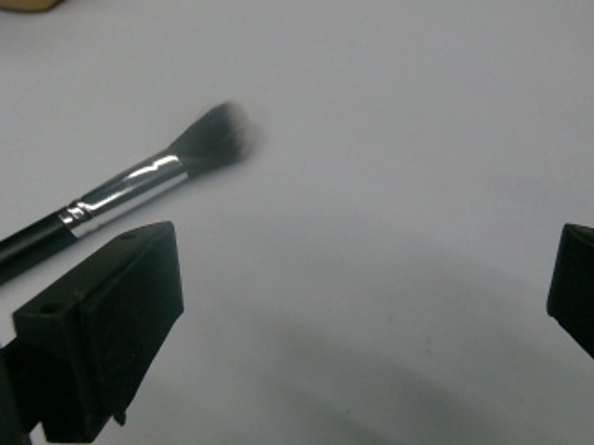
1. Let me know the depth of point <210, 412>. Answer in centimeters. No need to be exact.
12 centimeters.
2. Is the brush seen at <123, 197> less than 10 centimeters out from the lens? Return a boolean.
False
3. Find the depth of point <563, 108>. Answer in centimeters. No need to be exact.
19 centimeters.
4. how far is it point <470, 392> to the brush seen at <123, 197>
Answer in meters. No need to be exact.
0.14 meters.
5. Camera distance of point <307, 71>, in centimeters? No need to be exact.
21 centimeters.
